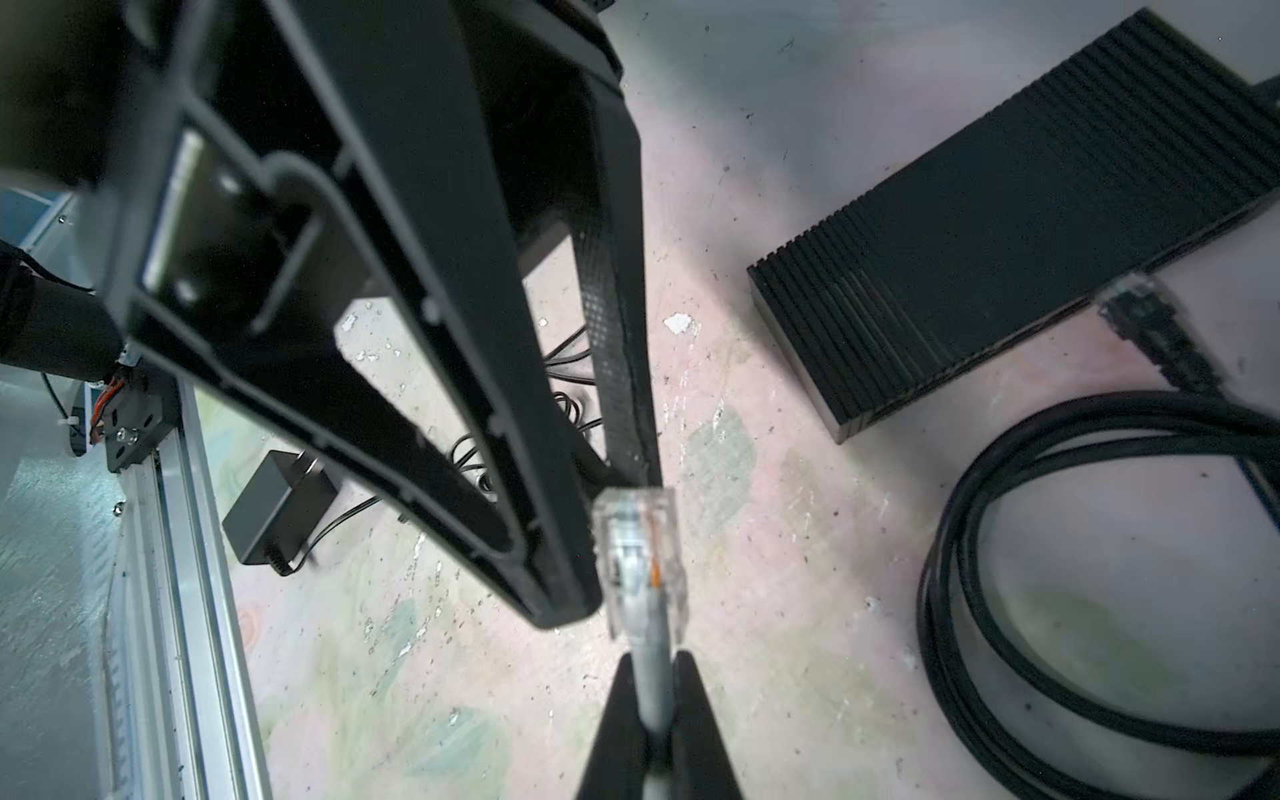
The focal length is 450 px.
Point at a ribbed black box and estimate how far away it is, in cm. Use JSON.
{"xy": [1004, 207], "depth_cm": 14.6}
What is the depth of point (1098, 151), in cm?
14.1
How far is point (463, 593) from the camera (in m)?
0.218
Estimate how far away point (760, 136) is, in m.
0.212
